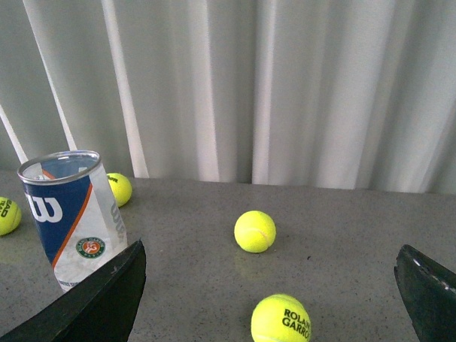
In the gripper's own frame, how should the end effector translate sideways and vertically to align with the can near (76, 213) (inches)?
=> 6.9 to the left, then 4.2 down
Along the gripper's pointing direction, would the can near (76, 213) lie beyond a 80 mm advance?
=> Yes
